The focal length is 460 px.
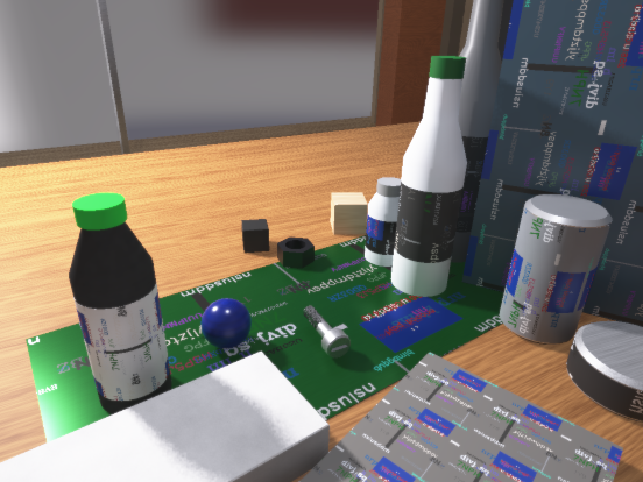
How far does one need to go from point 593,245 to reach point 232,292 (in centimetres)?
33.2

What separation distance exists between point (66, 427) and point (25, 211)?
1.493 ft

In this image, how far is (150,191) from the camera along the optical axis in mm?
742

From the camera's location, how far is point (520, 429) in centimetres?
31.2

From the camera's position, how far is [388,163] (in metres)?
0.91

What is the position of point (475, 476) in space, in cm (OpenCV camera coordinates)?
(9.3, 14.2, 27.9)

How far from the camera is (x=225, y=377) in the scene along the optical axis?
1.058 feet

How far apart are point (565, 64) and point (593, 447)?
29.6 cm

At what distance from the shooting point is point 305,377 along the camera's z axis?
1.213ft

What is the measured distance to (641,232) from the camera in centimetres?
41.0

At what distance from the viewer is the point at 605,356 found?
350 mm

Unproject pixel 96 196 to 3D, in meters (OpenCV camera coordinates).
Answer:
(-0.144, -0.029, 0.292)

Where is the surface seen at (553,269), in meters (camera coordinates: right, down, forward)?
(0.191, 0.023, 0.380)

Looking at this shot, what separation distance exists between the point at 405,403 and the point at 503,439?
66 millimetres

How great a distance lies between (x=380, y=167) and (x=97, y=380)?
67.4cm

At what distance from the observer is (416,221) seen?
44.8cm

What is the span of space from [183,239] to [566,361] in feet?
1.46

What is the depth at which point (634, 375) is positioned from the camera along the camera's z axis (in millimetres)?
333
